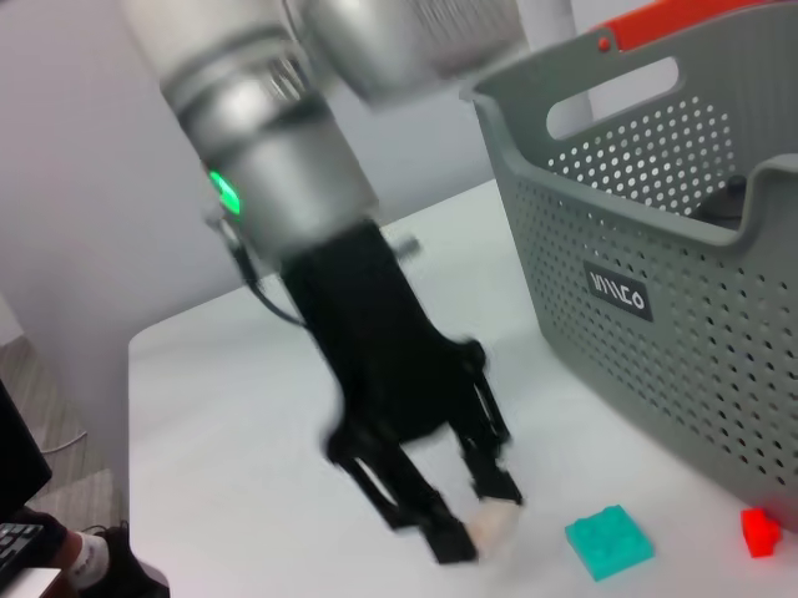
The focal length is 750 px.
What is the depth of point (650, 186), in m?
0.574
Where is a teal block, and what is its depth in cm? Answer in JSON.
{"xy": [607, 541], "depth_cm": 37.5}
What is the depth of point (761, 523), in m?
0.351
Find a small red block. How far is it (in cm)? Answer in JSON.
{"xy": [761, 530], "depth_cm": 34.9}
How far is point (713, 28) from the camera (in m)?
0.534
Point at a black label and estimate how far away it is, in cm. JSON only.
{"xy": [627, 293], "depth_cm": 37.9}
